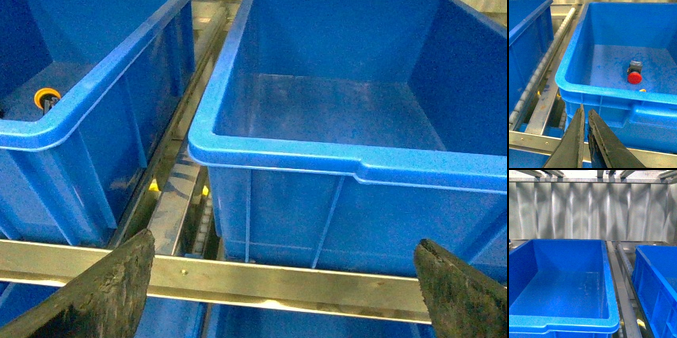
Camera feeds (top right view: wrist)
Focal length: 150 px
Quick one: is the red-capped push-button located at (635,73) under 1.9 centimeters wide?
No.

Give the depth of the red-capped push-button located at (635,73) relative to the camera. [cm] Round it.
43 centimeters.

